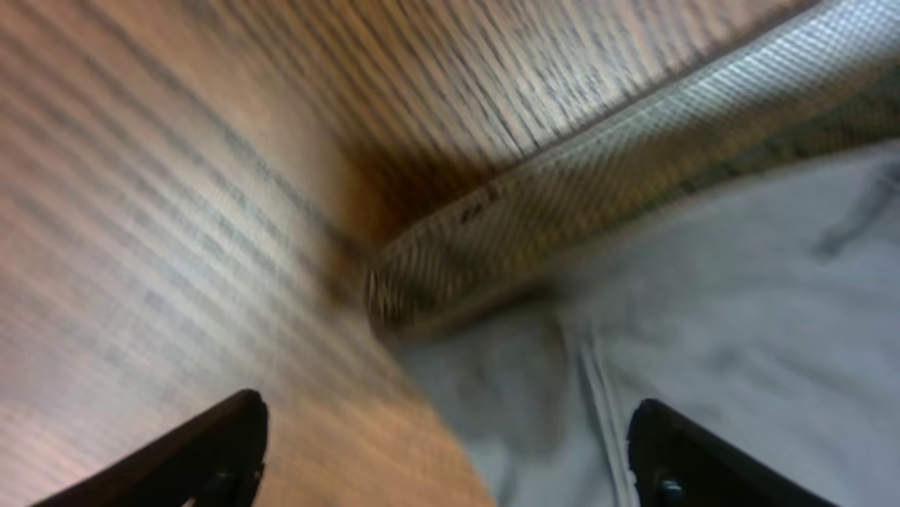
Which way, and how far, should the hand shift sideways to be centered on the grey cloth @ column 723, row 314 (millimeters)?
It comes to 77 millimetres right.
would 70 millimetres of forward travel leave the gripper short of the grey cloth @ column 723, row 314
No
